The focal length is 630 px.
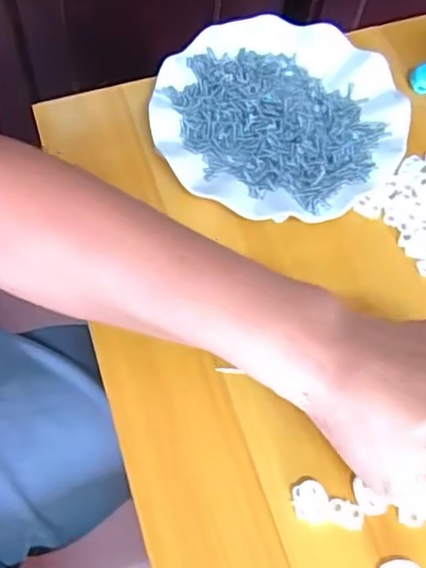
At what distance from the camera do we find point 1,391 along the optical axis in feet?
1.501

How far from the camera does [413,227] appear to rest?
0.462 m

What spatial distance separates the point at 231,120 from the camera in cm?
47.6

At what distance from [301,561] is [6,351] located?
10.32 inches

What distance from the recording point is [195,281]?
0.318 m

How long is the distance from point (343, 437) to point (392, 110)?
0.268 m

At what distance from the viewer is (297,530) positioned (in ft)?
1.204

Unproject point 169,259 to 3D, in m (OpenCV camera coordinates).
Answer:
(-0.024, -0.012, 0.321)

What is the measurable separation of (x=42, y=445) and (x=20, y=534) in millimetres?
70

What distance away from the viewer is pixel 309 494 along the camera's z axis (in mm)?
372

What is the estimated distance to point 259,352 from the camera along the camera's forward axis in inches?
12.50

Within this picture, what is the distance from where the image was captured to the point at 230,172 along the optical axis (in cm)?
46.1

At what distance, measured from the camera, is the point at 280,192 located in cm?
45.3

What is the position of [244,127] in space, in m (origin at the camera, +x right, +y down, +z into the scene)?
(0.020, -0.116, 0.476)

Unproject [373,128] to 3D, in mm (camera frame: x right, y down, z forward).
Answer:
(114, -114, 481)
